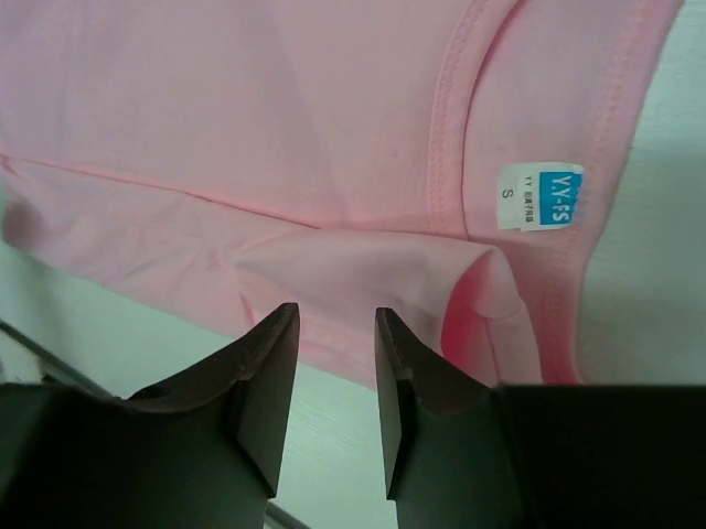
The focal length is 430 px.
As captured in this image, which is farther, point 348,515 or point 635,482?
point 348,515

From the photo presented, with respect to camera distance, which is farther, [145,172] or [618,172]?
[145,172]

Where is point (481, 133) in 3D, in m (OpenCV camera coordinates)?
(0.051, -0.054, 0.170)

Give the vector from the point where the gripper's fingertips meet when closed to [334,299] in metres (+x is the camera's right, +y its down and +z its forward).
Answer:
(-0.003, -0.002, 0.076)

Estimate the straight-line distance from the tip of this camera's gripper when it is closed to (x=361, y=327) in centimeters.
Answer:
8.0

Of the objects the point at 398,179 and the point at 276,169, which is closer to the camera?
the point at 398,179

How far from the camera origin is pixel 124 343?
433 millimetres

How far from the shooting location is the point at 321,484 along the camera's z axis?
31.5 centimetres

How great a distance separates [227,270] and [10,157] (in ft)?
1.084

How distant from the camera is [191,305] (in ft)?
1.086

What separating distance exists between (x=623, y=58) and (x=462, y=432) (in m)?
0.146

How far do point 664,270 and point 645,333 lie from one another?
0.083ft

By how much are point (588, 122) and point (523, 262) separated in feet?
0.188

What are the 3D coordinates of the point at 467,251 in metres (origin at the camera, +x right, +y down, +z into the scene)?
(0.046, -0.008, 0.173)

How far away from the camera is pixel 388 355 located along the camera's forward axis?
0.103 m

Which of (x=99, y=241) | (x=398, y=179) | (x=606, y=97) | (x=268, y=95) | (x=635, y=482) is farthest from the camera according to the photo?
(x=99, y=241)

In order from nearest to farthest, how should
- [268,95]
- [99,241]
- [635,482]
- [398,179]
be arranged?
1. [635,482]
2. [398,179]
3. [268,95]
4. [99,241]

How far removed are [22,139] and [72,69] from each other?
140 millimetres

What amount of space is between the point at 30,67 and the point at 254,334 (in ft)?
1.267

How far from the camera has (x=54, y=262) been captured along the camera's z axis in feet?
1.461

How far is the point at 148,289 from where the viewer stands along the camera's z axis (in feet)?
1.179

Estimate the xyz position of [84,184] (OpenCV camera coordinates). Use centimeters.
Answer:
(-23.1, -7.5, 36.8)

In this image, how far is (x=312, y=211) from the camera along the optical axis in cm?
23.1

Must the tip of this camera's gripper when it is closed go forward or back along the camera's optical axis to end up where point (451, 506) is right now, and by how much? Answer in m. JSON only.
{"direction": "back", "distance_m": 0.095}

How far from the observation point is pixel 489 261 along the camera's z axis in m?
0.171

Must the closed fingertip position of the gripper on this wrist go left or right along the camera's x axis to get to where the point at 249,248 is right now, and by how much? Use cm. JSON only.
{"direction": "left", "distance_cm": 5.6}

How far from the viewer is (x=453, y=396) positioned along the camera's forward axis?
0.246ft
